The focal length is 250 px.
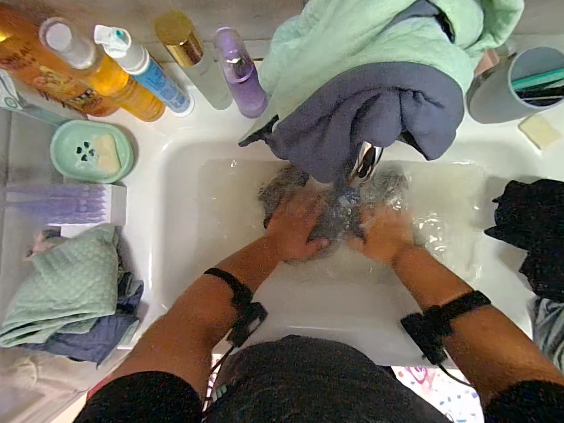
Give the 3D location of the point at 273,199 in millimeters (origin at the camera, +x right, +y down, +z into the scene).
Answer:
(-18, -26, 517)

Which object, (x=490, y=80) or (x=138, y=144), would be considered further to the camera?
(x=138, y=144)

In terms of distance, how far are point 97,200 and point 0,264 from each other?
0.580ft

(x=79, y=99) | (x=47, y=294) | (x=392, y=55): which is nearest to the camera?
(x=392, y=55)

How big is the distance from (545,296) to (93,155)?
793 millimetres

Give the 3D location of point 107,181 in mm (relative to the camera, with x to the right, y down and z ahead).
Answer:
(-290, -50, 410)

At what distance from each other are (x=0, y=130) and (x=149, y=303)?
353mm

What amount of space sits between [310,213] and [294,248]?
81 mm

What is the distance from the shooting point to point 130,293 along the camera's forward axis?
0.43 metres

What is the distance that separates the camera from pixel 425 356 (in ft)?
1.20

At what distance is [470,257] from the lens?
489 mm

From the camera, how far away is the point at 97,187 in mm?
404

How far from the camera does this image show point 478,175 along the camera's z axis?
0.47m

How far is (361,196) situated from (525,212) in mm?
262

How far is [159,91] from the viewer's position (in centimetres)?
35.7

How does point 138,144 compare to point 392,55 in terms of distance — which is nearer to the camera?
point 392,55

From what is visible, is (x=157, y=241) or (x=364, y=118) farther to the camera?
(x=157, y=241)

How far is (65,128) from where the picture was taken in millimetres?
409

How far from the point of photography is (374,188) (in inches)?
19.90

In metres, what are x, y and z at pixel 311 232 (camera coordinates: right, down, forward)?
(0.062, 0.044, 0.515)

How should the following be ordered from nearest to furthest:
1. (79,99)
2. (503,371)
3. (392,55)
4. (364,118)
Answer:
(392,55) < (364,118) < (503,371) < (79,99)

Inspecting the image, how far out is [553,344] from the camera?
1.178 feet

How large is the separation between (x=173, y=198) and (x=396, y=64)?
42.5 cm
